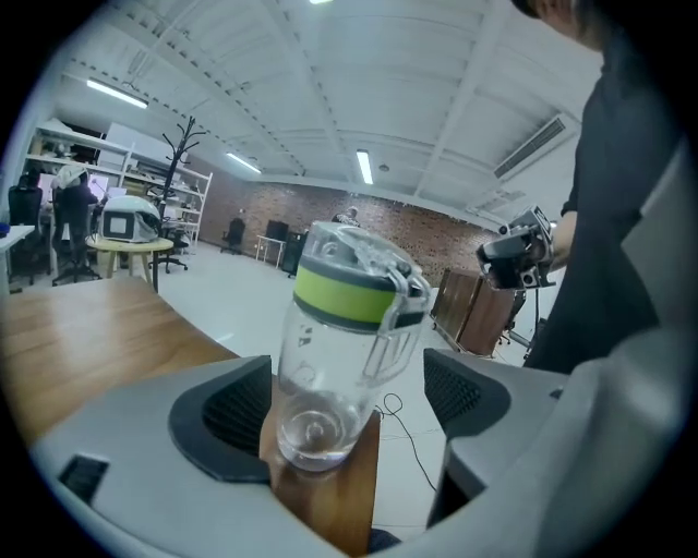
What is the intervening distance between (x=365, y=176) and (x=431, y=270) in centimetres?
284.1

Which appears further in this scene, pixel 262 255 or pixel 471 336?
pixel 262 255

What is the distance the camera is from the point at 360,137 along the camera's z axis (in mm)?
2406

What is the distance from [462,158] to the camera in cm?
209.0

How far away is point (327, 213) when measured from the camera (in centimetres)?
425.6

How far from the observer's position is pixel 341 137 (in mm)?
2500

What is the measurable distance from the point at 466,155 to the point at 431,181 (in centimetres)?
119.8

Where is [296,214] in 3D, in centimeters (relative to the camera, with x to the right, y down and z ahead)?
(-152.4, -178.3, 431.6)

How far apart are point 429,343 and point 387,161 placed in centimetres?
346.3

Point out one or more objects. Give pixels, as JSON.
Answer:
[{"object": "bottle", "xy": [333, 348]}]

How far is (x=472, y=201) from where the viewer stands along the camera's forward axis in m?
3.248

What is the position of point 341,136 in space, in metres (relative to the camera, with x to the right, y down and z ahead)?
(-0.160, -2.592, 2.476)

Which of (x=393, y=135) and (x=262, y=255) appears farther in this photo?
(x=262, y=255)

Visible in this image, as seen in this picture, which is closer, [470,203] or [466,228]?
[470,203]

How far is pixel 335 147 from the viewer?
8.782 feet

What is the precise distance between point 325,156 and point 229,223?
366.4cm

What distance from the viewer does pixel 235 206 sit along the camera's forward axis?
4418mm

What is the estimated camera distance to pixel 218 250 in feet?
13.610
